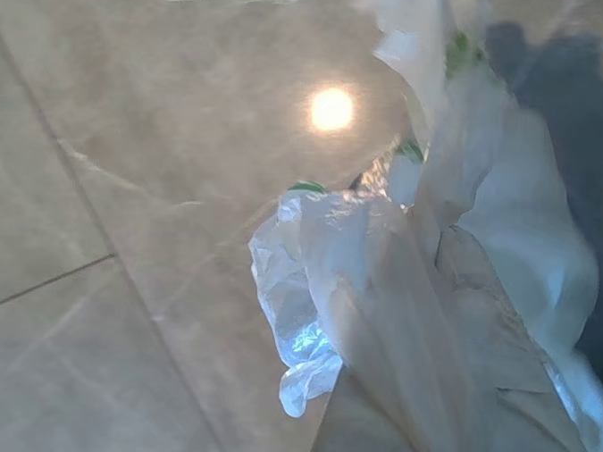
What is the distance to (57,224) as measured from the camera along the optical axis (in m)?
0.705

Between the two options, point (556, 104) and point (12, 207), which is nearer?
point (556, 104)

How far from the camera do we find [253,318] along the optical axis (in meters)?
0.692

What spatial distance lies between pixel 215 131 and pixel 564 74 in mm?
371

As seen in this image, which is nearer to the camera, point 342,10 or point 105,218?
point 342,10

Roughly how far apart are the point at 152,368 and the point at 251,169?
0.915ft

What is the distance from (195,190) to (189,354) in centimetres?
20.0

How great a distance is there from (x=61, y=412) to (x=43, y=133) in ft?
1.134

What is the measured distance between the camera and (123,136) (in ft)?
2.212

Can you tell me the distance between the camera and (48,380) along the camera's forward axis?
74.8 centimetres

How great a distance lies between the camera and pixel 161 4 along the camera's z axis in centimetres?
63.9

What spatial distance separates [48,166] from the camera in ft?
2.270

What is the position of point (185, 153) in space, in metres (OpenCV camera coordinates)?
(-0.126, -0.079, 0.666)

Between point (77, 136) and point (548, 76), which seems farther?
point (77, 136)

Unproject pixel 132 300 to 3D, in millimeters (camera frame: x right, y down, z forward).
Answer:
(-199, 90, 711)

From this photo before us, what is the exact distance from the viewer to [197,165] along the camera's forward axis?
66.6 centimetres

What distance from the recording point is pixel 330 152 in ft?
2.089

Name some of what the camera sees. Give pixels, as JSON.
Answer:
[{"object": "trash bag", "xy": [506, 233]}]
